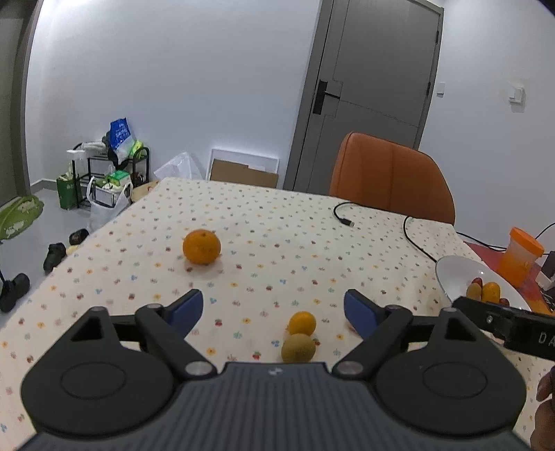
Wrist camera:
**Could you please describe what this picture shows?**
The picture shows a black gripper in front of a table with a dotted white covering, on which there are several fruits and a white bowl, with an orange-brown chair and a grey door behind it.

**Give the depth of the spotted tablecloth at <264, 243> relative to the camera. (Unit: cm) Roughly is fine.**
35 centimeters

**Could you work out the distance between the green-brown kiwi at <298, 348> and point <151, 291>, in cm? Roughly is fine.**
15 centimeters

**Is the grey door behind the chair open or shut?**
Shut

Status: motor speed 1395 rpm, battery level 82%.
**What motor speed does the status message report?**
The reported motor speed is 1395 rpm.

**More than 9.7 centimeters between the camera and point <151, 291>? (yes/no)**
Yes

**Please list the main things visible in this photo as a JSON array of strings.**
["table with a dotted white covering", "orange fruits", "brownish round fruit", "white bowl with fruit in it", "orange-brown chair", "black cables", "grey door", "black gripper"]

